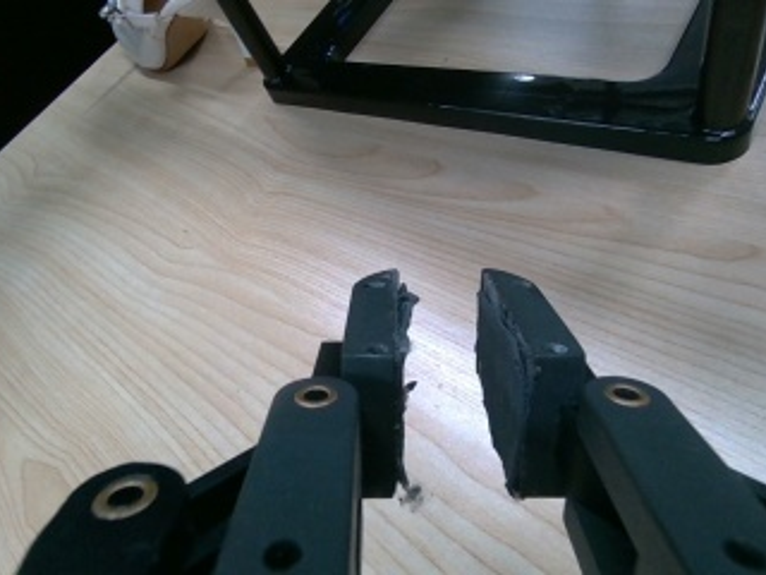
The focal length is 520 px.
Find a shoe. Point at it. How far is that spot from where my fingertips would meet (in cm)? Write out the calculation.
Where the fingertips would meet: at (439, 317), depth ≈ 11.2 cm
Shoe: at (159, 27), depth ≈ 37.2 cm
Ahead = object depth − fingertip depth = 37.2 − 11.2 = 26.0 cm
Right of the fingertips ≈ -18.1 cm
Down from the fingertips ≈ -19.3 cm
Straight-line distance = √(ahead² + right² + down²) = √(26.0² + (-18.1)² + (-19.3)²) = 37.1 cm
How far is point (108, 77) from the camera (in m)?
0.458
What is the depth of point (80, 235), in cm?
33.6
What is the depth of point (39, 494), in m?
0.233
